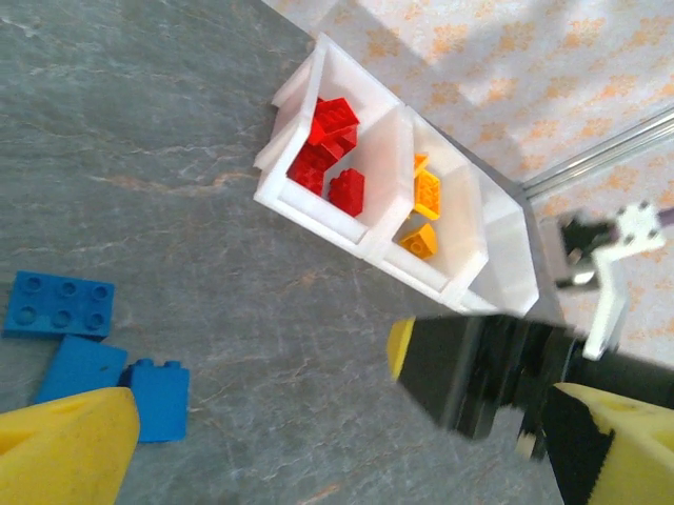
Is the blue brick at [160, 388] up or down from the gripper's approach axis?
Down.
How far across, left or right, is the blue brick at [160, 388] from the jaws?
Left 98 millimetres.
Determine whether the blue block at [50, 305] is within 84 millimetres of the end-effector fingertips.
Nope.
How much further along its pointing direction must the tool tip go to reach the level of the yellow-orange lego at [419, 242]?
355 millimetres.
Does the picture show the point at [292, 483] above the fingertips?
Nope.
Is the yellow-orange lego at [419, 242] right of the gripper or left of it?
Right.
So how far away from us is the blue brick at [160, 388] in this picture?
229 millimetres.
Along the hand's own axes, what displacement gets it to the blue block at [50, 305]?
Left 154 millimetres, down 49 millimetres and forward 114 millimetres.
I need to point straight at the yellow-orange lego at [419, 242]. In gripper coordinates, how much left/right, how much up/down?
Right 92 millimetres and down 119 millimetres.
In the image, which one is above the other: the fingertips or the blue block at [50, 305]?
The blue block at [50, 305].
